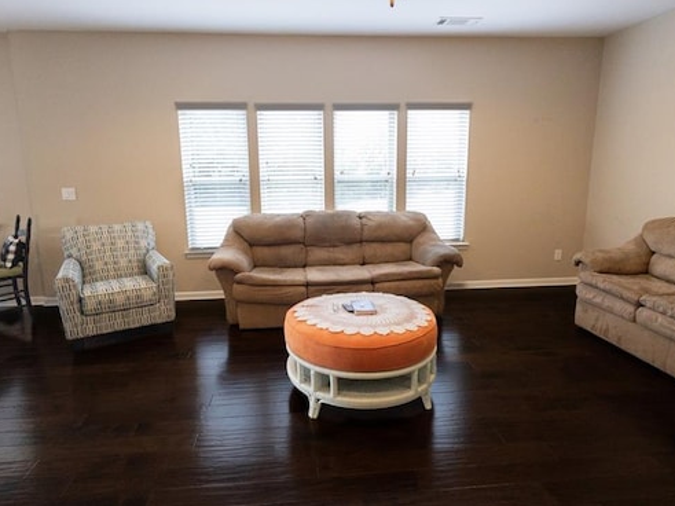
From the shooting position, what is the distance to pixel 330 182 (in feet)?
14.2

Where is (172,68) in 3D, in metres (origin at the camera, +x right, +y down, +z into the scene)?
(-1.66, -1.86, 3.85)

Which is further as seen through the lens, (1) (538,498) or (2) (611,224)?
(2) (611,224)

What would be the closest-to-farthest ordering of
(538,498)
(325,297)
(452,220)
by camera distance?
(538,498) → (325,297) → (452,220)

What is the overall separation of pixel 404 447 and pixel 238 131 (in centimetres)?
335

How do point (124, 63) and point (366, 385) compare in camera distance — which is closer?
point (366, 385)

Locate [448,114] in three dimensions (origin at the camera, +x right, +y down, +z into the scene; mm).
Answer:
(1207, -1511, 4323)

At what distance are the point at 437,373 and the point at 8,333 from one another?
3690mm

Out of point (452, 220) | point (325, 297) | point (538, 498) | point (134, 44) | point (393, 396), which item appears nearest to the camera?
point (538, 498)

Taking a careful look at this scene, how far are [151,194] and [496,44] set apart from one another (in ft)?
13.1

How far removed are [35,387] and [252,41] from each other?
3.50 m

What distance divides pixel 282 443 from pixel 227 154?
3022 millimetres

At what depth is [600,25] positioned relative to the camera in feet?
12.7

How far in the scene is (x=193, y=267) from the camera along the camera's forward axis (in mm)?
4309

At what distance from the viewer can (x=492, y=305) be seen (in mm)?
4128

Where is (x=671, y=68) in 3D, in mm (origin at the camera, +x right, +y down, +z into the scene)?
(2931, -1630, 3557)

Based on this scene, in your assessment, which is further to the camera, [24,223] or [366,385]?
[24,223]

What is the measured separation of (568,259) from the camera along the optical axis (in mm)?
4774

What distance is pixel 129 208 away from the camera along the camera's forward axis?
13.4 feet

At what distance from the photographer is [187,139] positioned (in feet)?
13.3

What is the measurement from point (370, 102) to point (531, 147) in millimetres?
1874

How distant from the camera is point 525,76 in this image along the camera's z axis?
14.1 ft

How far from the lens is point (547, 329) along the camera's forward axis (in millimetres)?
3553
